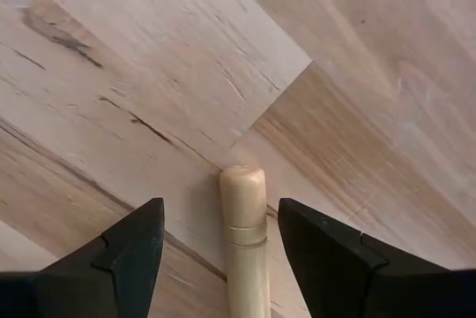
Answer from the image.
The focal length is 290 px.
[request] Compute the x-y correction (tool frame, no approach) needed to point the gripper at the light wooden tool handle at 244,231.
[reply] Right 0.6 cm; down 0.8 cm.
